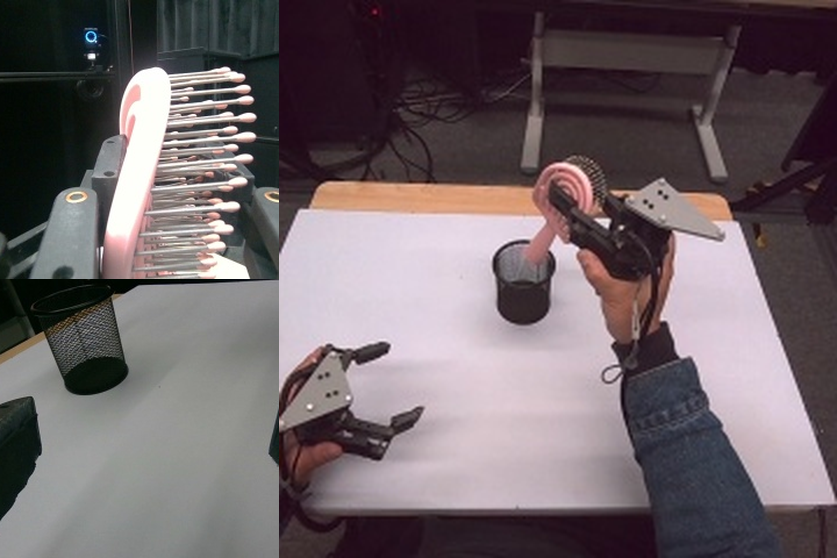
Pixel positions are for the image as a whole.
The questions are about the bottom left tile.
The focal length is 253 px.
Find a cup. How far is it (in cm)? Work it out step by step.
Location: (84, 340)
Edge pixels: (50, 347), (119, 333)
Size in the image = √((119 − 50)² + (347 − 333)²) = 70 px
True size ≈ 7.6 cm
Distance from the camera = focal length × true size ÷ size in the image = 253 × 7.6 ÷ 70 = 27.5 cm
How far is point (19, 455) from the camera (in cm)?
8.2
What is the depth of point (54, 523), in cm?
17.3
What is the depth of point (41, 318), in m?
0.248
